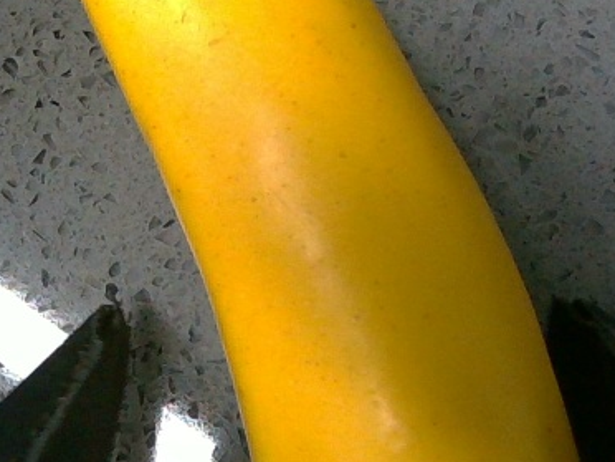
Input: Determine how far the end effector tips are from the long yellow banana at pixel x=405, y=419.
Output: I'd put it at 1.3 inches.
